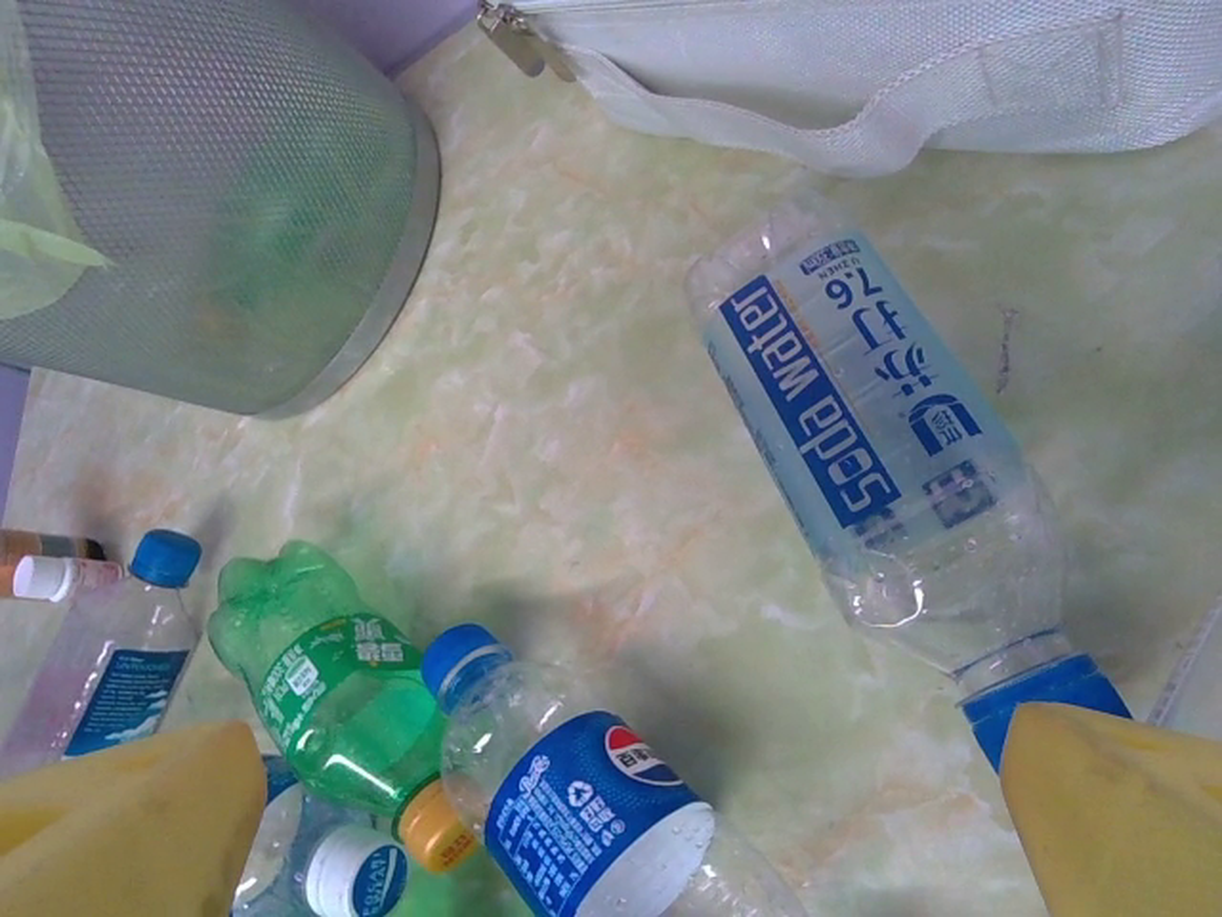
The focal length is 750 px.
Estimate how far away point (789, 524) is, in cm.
24.8
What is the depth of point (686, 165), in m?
0.311
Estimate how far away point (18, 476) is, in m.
0.624
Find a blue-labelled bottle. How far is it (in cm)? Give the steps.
Position in the image: (871, 438)
Opposite edges: (806, 538), (1010, 433)
Span in pixels = √((1010 − 806)² + (538 − 433)²) = 229 px
True span ≈ 5.4 cm
Distance = focal length × true span / span in pixels = 750 × 5.4 / 229 = 17.7 cm
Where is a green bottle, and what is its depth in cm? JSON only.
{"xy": [335, 700], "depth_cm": 26.4}
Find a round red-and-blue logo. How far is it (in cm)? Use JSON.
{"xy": [644, 753], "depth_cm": 22.1}
